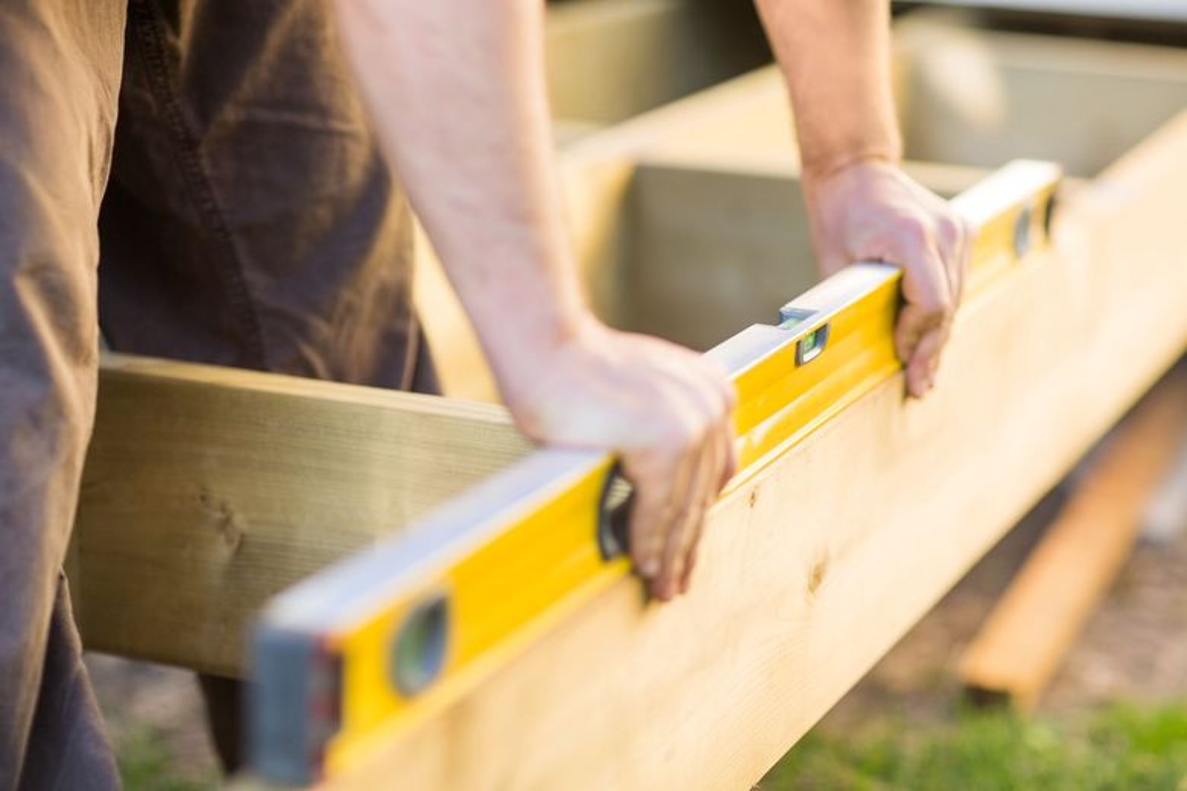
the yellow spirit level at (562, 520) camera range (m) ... 1.68
